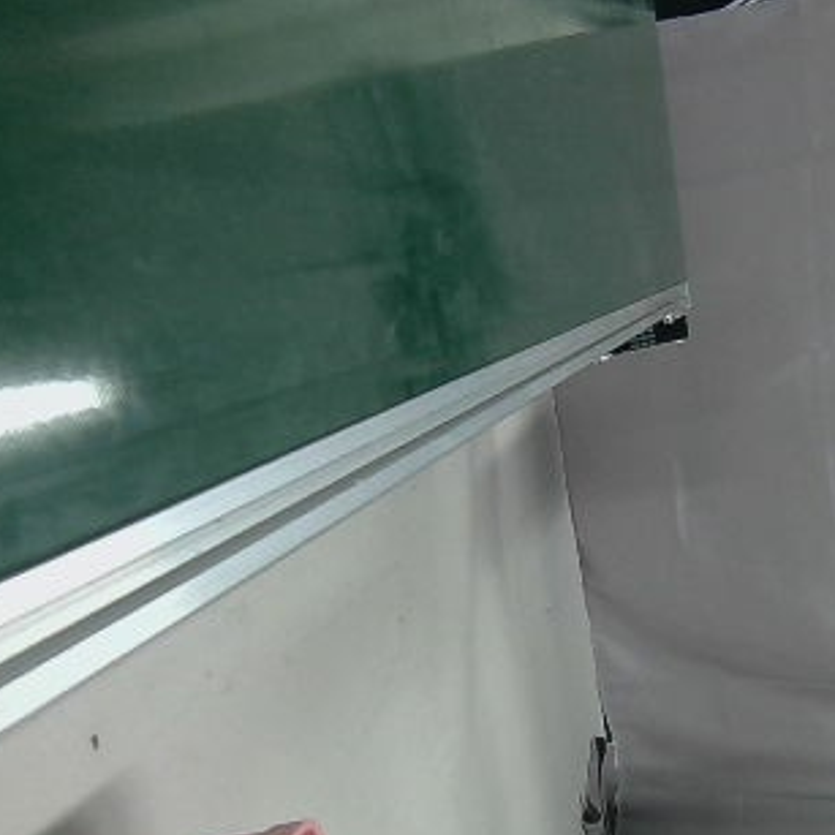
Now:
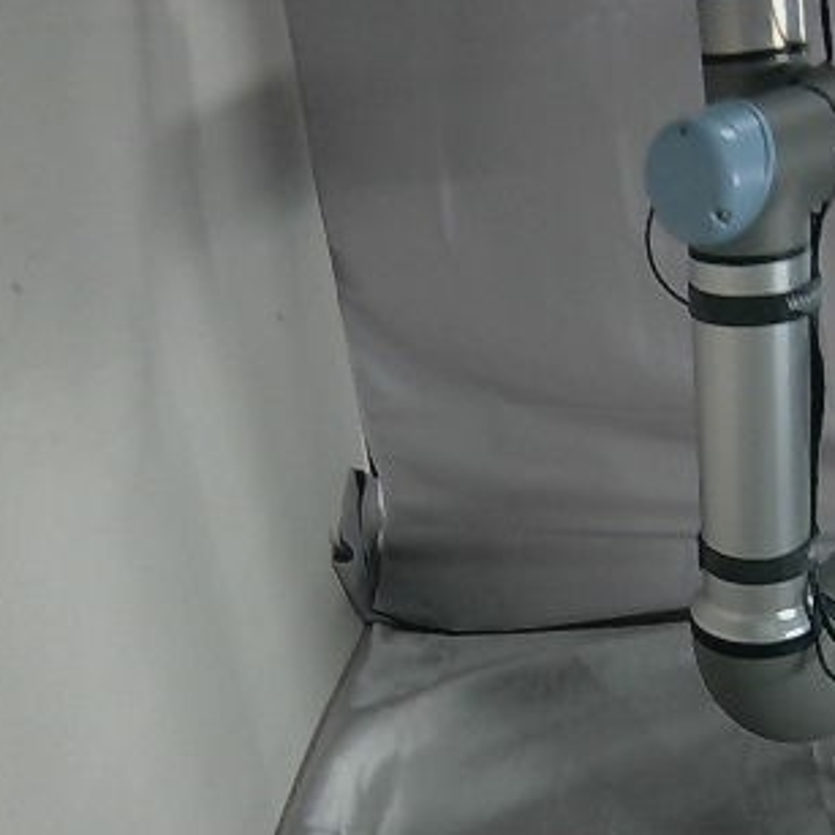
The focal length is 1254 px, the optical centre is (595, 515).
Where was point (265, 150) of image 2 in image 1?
[532, 471]
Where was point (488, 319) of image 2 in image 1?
[713, 605]
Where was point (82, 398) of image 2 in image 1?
[427, 702]
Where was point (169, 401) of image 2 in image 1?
[475, 694]
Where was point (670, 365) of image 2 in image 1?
out of view
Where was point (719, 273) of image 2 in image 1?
out of view
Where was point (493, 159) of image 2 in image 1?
[720, 473]
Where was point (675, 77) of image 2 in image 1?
out of view
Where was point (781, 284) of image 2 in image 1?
out of view
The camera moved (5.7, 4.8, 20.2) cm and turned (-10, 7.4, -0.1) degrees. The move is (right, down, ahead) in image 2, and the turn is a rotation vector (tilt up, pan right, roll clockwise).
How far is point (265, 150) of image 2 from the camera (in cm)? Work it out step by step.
In image 1: (532, 471)
Lens distortion: small
With the camera's turn undone = (532, 471) rotated by (10, -7.4, 0.1) degrees = (364, 245)
Shift in x = 364 - 265 = 99 px
Pixels from centre = 364 - 595 = -231 px
Depth = (focal length · move right - pixels from centre · move ahead) / shift = (1254 · 5.7 - (-231) · 20.2) / 99 = (7147.8 - (-4666.2)) / 99 = 11814 / 99 = 119.3 cm
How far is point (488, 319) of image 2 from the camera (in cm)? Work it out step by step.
In image 1: (713, 605)
Lens distortion: small
With the camera's turn undone = (713, 605) rotated by (10, -7.4, 0.1) degrees = (550, 385)
Shift in y = 385 - 319 = 66 px
Pixels from centre = 385 - 515 = -130 px
Depth = (focal length · move down - pixels from centre · move ahead) / shift = (1254 · 4.8 - (-130) · 20.2) / 66 = (6019.2 - (-2626)) / 66 = 8645.2 / 66 = 131.0 cm
